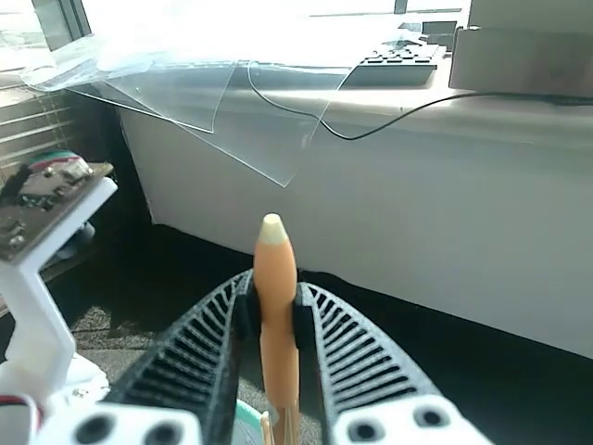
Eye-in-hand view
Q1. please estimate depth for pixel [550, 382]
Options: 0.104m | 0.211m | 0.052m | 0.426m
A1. 0.426m

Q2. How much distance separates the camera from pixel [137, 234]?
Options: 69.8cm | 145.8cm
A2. 69.8cm

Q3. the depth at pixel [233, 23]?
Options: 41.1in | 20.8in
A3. 20.8in

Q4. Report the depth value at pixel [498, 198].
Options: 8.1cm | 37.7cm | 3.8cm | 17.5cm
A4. 37.7cm

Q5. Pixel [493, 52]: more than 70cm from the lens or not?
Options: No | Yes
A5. No

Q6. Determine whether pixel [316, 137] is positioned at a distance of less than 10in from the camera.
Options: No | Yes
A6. No

